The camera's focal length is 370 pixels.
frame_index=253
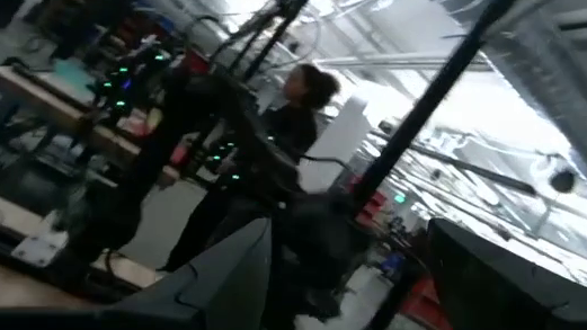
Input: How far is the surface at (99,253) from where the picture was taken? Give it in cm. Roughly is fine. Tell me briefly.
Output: About 65cm from the camera.
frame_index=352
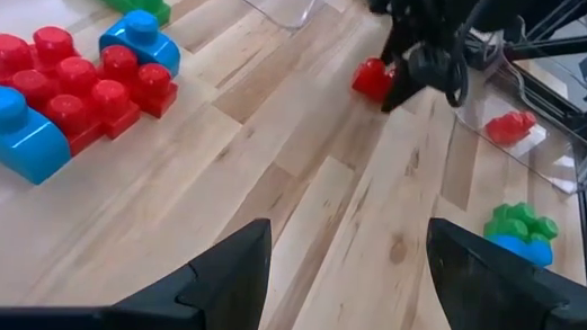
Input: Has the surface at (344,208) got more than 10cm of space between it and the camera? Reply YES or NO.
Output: YES
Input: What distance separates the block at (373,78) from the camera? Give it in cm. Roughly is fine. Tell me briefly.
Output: Maybe 45cm.
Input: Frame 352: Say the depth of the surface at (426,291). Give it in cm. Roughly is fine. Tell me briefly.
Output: Roughly 34cm from the viewpoint.
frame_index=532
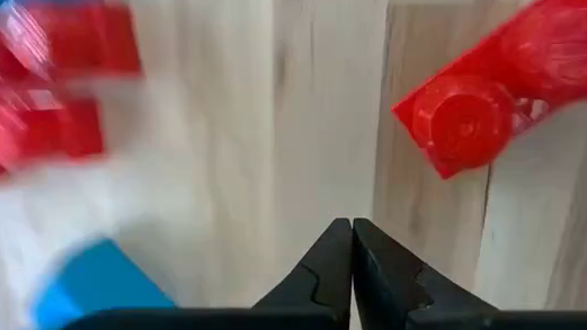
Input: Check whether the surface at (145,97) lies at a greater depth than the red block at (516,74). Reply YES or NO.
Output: YES
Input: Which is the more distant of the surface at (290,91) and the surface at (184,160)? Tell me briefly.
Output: It's the surface at (184,160).
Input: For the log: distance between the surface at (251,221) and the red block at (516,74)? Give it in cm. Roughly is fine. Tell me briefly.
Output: Around 12cm.
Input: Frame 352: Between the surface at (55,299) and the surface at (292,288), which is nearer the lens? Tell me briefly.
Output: The surface at (55,299) is nearer the lens.
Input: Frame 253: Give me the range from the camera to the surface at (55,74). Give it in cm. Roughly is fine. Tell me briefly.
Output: Approximately 180cm.
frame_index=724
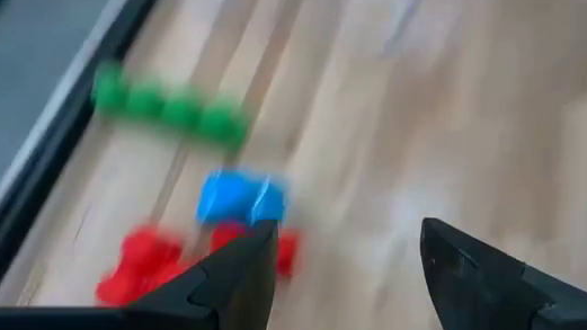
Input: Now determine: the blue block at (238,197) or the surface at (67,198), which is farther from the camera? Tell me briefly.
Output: It's the surface at (67,198).
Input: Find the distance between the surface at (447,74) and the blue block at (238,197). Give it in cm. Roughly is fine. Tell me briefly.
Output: Looks like 22cm.
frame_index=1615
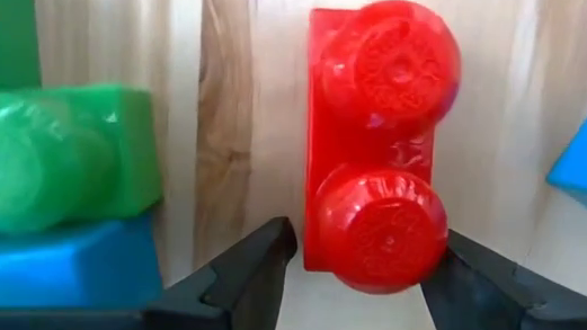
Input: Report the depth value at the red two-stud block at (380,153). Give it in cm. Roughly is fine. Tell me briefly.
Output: 8cm.
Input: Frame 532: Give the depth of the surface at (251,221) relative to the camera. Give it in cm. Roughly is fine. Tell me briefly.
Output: Estimated at 17cm.
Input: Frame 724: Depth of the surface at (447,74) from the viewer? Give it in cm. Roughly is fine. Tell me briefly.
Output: Maybe 32cm.
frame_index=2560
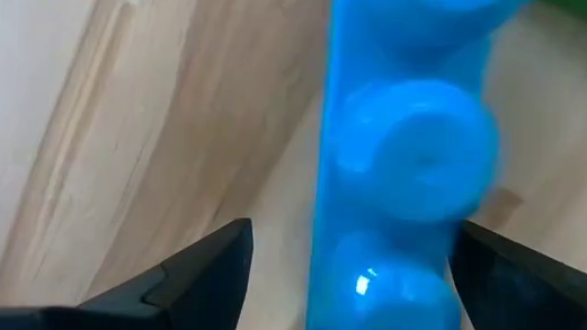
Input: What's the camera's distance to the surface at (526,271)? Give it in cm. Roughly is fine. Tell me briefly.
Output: Roughly 7cm.
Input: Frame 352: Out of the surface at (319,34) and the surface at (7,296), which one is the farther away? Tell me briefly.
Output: The farther one is the surface at (319,34).
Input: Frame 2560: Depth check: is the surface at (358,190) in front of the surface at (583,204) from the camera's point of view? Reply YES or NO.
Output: YES
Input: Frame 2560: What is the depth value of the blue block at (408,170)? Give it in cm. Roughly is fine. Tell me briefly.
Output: 7cm.
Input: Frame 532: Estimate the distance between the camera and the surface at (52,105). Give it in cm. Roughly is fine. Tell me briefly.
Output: Estimated at 16cm.
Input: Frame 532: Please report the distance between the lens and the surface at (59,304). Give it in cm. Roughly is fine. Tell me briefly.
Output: It's about 17cm away.
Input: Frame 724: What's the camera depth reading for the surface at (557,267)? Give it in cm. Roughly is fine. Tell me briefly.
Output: Its depth is about 26cm.
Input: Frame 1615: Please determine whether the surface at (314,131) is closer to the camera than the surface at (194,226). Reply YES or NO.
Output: YES
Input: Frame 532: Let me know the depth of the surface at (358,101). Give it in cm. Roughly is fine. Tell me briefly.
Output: I'd say 14cm.
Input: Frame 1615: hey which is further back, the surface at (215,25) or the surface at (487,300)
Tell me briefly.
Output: the surface at (215,25)
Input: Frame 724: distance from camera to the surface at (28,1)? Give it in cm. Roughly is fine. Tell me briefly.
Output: Looks like 160cm.
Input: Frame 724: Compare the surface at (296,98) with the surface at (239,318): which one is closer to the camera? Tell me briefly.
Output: Looks like the surface at (239,318).
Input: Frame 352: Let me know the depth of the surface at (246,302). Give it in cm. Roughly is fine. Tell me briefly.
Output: Around 8cm.
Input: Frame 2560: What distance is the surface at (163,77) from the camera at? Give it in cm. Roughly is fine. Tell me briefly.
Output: It's 12cm away.
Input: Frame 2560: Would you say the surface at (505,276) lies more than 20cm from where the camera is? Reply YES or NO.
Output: NO
